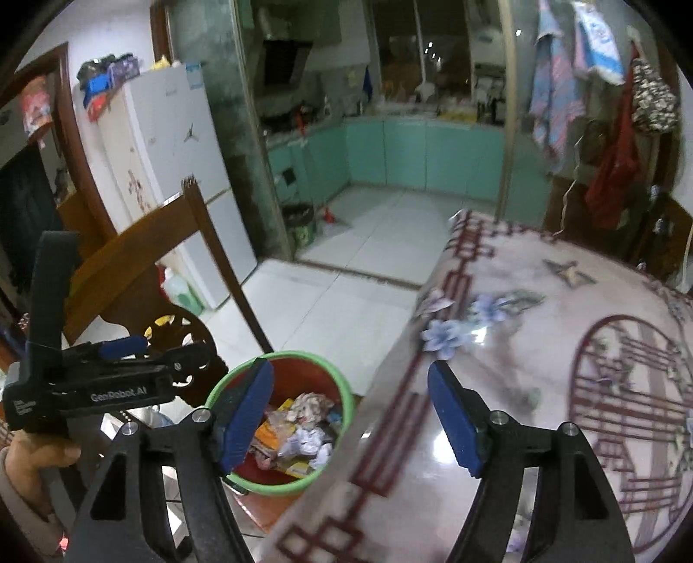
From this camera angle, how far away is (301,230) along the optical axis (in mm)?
1826

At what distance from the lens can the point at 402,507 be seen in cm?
18.9

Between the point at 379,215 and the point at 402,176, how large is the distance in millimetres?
645

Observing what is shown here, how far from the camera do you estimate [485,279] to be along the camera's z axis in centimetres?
40.4

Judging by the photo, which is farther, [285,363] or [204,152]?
[204,152]

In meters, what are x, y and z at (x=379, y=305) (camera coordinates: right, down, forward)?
(0.166, 0.067, 1.401)

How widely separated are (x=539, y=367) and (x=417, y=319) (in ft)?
0.613

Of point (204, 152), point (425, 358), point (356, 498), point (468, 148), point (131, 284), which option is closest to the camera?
point (356, 498)

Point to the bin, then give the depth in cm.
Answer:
[281, 416], 46.8 cm

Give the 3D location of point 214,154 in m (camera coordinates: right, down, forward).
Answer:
(-0.744, -0.771, 1.211)

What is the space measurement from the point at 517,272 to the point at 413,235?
4.949 ft

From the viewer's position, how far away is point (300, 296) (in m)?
1.524

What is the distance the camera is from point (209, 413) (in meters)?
0.073

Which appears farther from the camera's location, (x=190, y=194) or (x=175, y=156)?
(x=175, y=156)

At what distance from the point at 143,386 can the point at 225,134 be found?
5.484 ft

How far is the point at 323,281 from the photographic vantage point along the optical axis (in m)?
1.594

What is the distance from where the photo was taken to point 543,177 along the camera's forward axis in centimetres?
76.5

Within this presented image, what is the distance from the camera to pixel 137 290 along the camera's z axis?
35.3 cm
